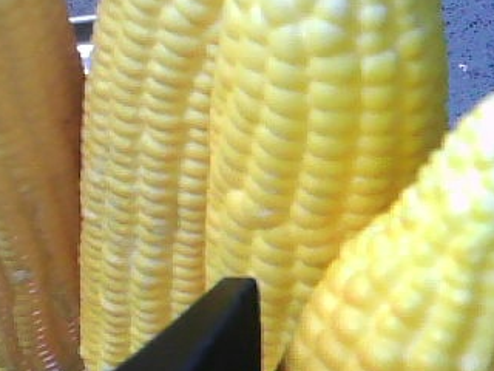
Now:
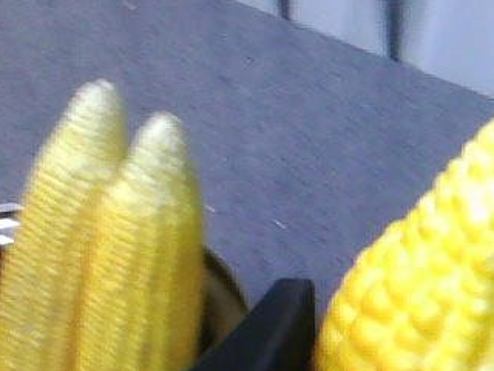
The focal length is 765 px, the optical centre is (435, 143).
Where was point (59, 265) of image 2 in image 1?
[166, 134]
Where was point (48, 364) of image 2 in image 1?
[167, 312]
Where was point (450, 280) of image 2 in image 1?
moved
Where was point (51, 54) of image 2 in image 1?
out of view
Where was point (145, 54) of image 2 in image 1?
out of view
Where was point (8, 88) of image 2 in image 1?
out of view
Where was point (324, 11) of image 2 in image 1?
out of view
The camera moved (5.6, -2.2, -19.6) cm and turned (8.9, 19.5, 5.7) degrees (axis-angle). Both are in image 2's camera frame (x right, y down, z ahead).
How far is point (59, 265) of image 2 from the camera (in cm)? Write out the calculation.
Same point in image 1: (166, 134)
Lens distortion: small
Without the rotation = (166, 134) rotated by (-8.9, -19.5, -5.7) degrees = (-182, 314)
Disparity in x = -182 − 59 = -241 px
Pixels from centre = -182 − 435 = -617 px
Depth = (focal length × move right − pixels from centre × move ahead) / disparity = (765 × 5.6 − (-617) × (-19.6)) / (-241) = (4284 − 12093.2) / (-241) = -7809.2 / (-241) = 32.4 cm
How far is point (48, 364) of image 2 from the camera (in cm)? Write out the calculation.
Same point in image 1: (167, 312)
Lens distortion: too large to triangulate
Depth by eye ≈ 33.7 cm
